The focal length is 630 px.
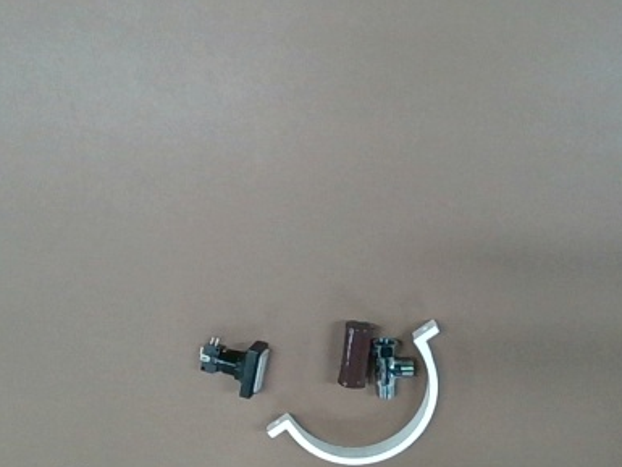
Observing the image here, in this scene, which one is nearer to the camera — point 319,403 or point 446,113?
point 446,113

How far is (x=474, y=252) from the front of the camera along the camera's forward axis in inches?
23.82

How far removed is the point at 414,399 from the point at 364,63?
1.088 ft

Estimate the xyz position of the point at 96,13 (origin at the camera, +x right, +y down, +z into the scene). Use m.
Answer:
(-0.199, -0.203, 0.590)

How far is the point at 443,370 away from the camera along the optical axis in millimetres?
620

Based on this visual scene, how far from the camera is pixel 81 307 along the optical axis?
627 millimetres

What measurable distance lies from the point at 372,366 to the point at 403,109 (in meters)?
0.250

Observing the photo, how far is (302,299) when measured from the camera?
61.7cm

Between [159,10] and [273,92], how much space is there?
5.06 inches

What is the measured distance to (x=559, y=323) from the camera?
2.002 feet

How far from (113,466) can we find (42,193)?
0.292m

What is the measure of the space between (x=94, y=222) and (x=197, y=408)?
0.702 ft

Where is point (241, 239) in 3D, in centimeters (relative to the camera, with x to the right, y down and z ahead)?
(-6.8, 0.7, 61.2)

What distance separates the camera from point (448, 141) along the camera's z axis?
23.36 inches

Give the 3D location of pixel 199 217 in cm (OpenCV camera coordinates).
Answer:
(-10.8, -1.5, 61.1)

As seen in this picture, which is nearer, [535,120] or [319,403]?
[535,120]

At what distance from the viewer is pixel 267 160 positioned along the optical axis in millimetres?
601

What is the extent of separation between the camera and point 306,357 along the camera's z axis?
0.624m

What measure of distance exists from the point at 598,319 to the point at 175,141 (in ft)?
1.464

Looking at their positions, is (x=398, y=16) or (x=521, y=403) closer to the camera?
(x=398, y=16)

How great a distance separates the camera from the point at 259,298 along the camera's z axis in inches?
24.35
